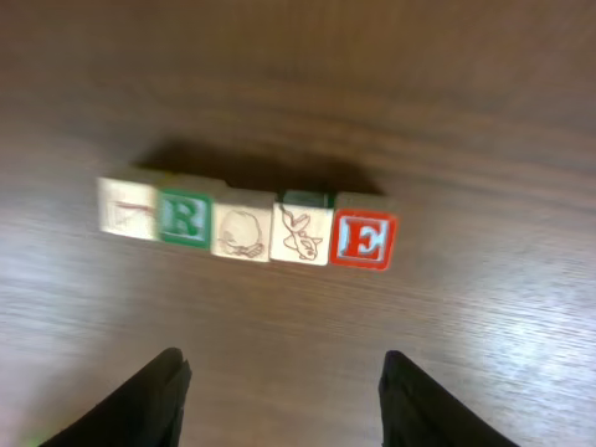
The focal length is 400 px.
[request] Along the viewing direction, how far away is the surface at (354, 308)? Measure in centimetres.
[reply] About 25.0 cm from the camera.
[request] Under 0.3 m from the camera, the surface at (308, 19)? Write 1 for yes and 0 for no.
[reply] 1
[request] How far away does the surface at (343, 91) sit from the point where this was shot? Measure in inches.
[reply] It's roughly 8.2 in from the lens.
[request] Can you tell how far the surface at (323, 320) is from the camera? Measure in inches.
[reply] I'd estimate 10.1 in.
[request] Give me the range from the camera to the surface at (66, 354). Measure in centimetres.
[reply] It's about 28.7 cm away.
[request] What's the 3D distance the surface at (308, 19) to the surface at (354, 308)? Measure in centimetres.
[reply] About 16.4 cm apart.
